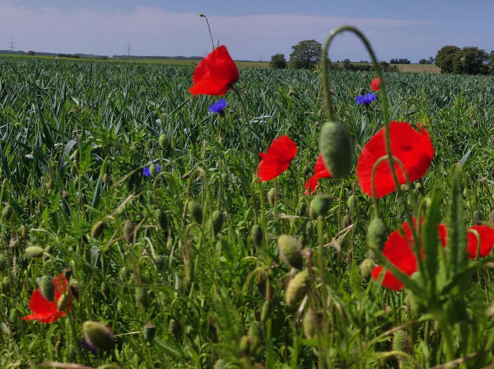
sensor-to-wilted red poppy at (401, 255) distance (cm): 53
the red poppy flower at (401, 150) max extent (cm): 7
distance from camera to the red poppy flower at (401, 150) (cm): 58
